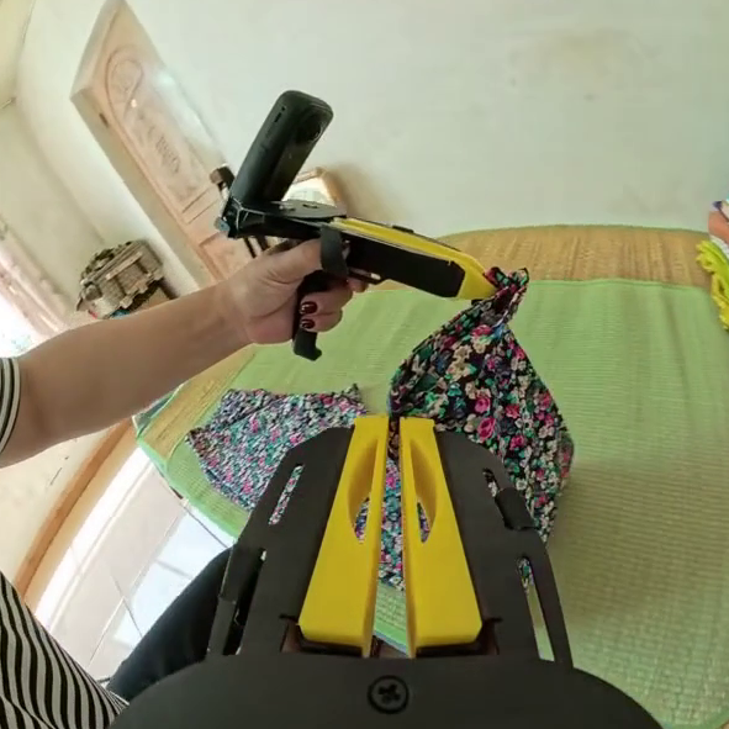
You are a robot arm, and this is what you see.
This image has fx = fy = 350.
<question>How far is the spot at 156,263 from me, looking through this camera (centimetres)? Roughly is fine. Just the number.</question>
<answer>218</answer>
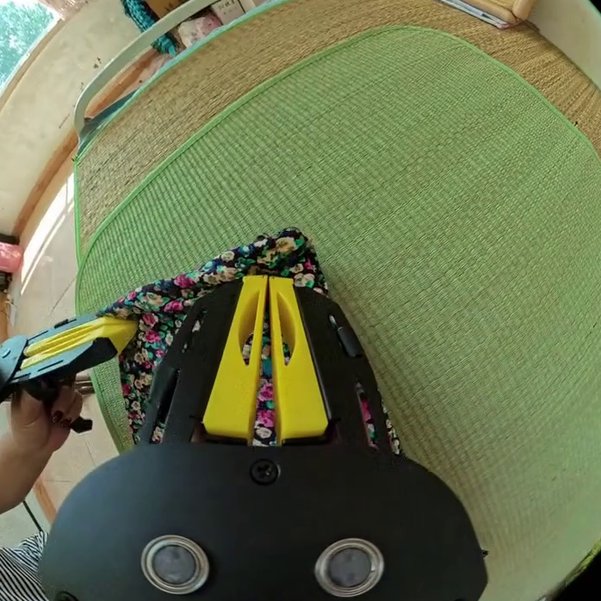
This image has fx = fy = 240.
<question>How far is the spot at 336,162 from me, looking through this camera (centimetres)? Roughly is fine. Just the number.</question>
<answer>22</answer>
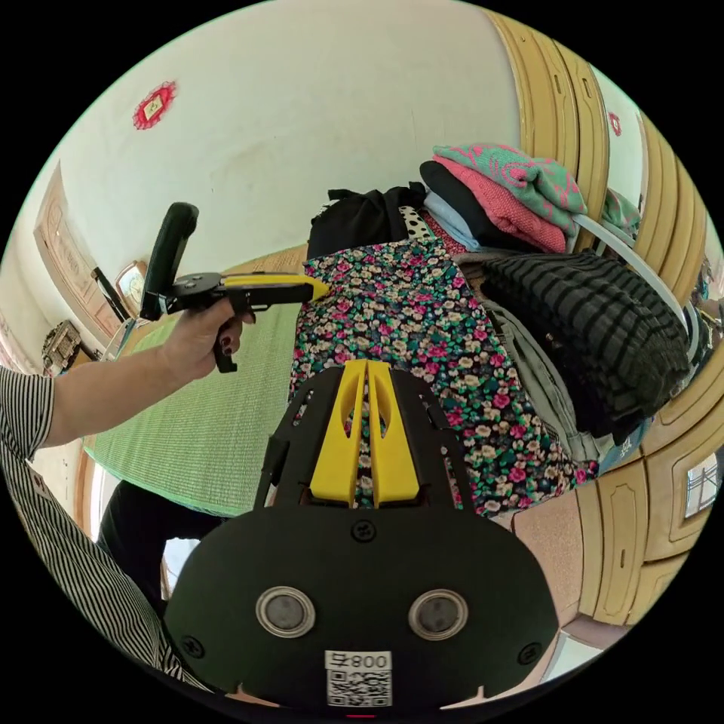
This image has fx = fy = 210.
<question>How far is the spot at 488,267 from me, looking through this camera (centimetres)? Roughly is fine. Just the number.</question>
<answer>29</answer>
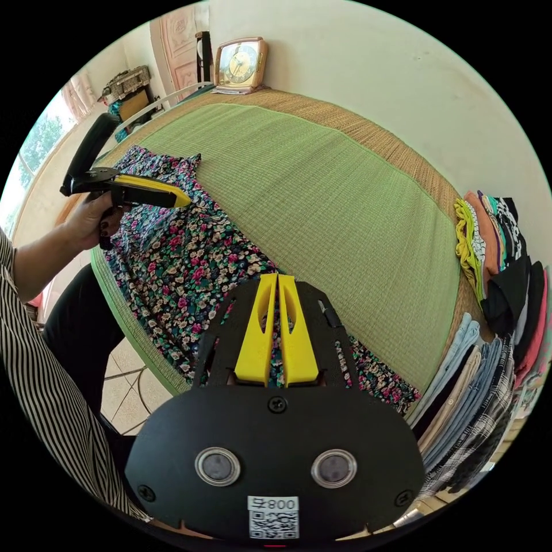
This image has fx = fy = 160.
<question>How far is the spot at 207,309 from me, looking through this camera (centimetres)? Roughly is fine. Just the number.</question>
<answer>22</answer>
